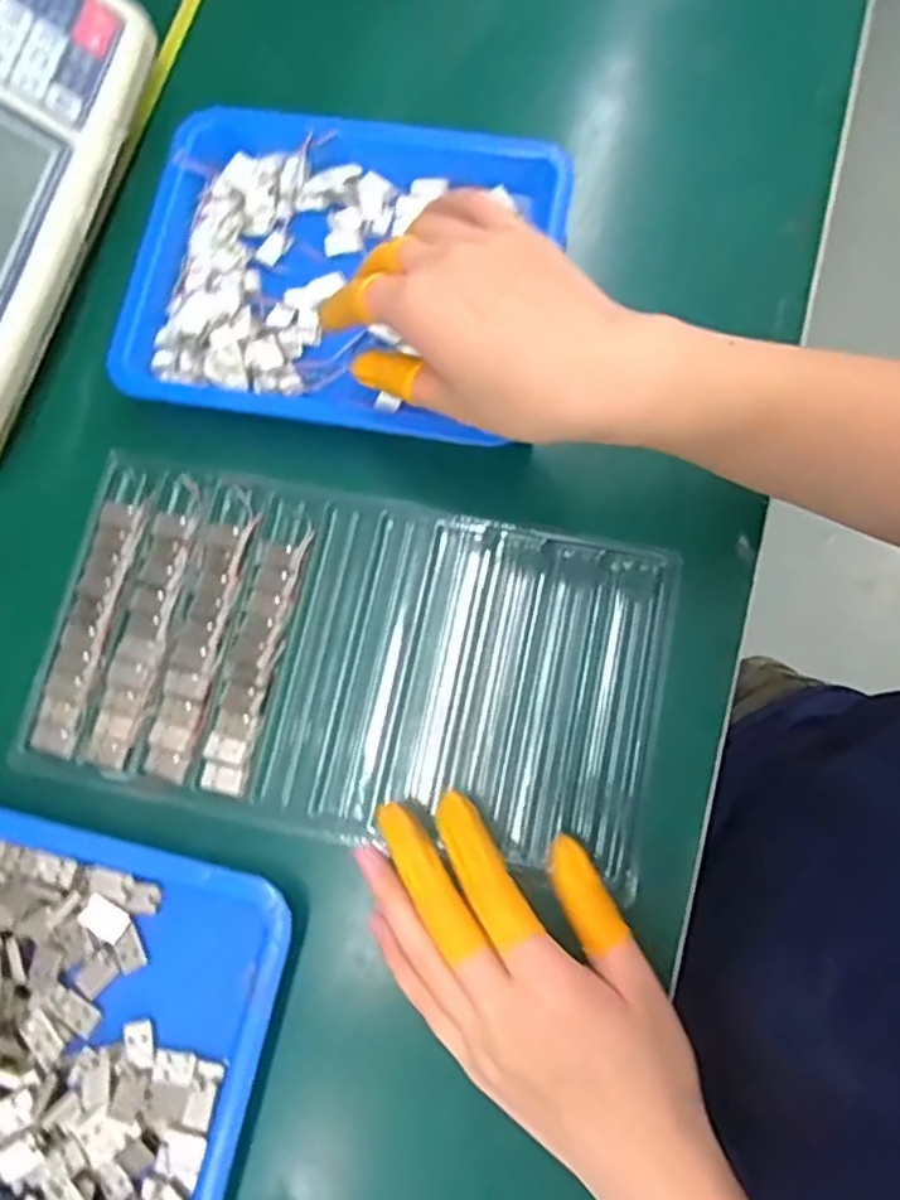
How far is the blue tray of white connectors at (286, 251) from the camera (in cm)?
40.7
